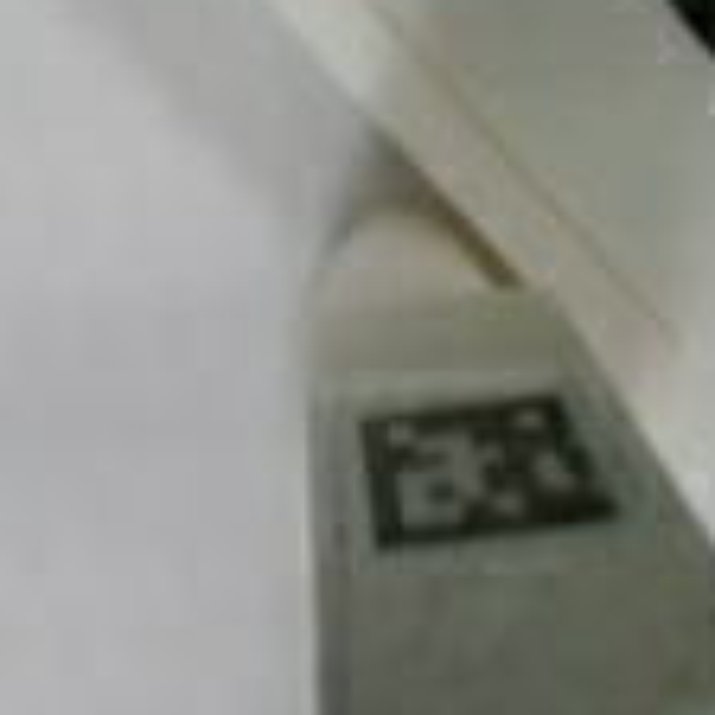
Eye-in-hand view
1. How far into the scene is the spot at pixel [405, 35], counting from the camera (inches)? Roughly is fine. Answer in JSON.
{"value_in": 5}
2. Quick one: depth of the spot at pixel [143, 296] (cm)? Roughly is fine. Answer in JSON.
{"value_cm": 15}
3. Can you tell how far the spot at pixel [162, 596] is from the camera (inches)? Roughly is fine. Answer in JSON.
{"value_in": 6}
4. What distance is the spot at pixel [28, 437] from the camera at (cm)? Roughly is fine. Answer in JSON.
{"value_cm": 15}
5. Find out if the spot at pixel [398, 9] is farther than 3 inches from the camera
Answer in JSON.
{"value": true}
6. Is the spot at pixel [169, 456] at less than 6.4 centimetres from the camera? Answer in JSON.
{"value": false}
